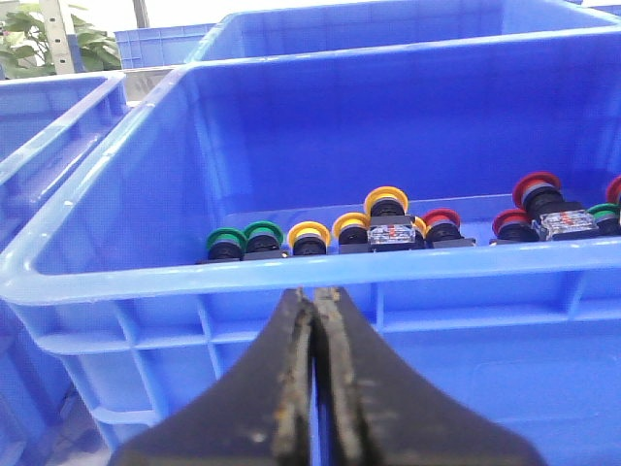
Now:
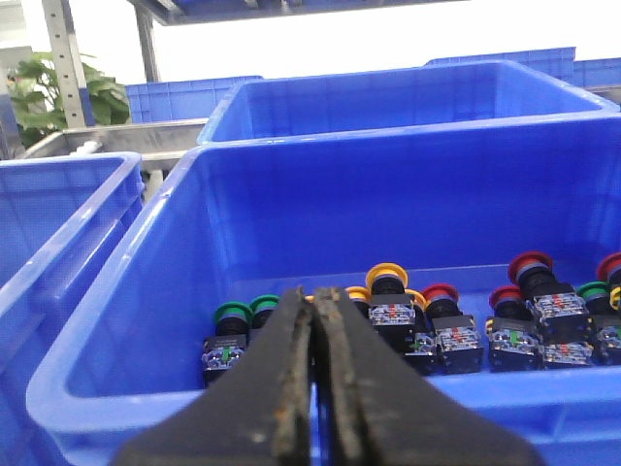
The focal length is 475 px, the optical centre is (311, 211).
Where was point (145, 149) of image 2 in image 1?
[136, 95]
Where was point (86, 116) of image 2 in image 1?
[76, 64]
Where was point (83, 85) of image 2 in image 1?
[72, 33]
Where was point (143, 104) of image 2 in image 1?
[133, 51]
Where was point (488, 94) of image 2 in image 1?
[495, 24]
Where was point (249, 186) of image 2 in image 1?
[242, 109]
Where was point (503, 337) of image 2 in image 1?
hidden
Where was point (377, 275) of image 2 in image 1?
[377, 198]
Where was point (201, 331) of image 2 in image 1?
[193, 256]
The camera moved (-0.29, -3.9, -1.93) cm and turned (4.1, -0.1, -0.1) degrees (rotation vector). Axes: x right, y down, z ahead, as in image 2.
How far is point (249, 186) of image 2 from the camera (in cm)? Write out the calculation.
Match in image 1: (242, 109)
Lens distortion: small
With the camera's turn undone = (242, 109) rotated by (-4.1, 0.1, 0.1) degrees = (244, 144)
Parallax in y = 144 - 186 = -42 px
Pixels from centre = 144 - 211 = -67 px
Depth = (focal length * move down - pixels from centre * move ahead) / parallax = (475 * (-3.9) - (-67) * (-1.93)) / (-42) = (-1852.5 - 129.31) / (-42) = -1981.81 / (-42) = 47.2 cm
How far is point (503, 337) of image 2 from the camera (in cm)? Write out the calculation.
Match in image 1: hidden, so can't triangulate
Depth by eye: about 39.6 cm
